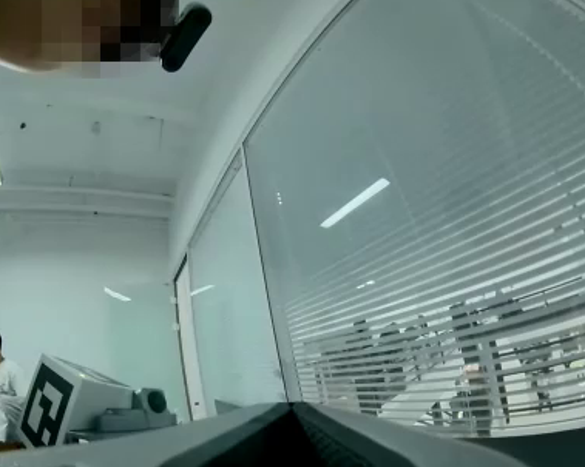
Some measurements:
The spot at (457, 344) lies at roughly 0.36 m from the camera.
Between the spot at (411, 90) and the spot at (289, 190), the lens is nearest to the spot at (411, 90).
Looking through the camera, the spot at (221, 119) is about 1.60 m away.
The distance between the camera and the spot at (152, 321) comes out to 2.23 m.
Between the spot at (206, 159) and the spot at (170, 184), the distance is 1.30 m.
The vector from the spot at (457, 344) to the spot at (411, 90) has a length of 0.60 m.
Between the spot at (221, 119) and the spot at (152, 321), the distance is 2.14 m.
